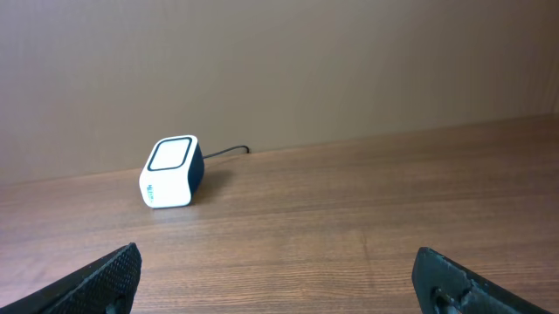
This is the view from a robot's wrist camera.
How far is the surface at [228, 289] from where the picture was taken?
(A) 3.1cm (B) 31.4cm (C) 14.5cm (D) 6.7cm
B
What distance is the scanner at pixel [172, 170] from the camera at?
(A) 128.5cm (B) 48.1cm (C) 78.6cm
B
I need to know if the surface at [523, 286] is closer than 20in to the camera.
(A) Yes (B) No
A
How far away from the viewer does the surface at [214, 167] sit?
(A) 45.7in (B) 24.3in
B
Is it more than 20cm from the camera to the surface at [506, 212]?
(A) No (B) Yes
B
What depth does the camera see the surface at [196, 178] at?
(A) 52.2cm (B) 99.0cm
A
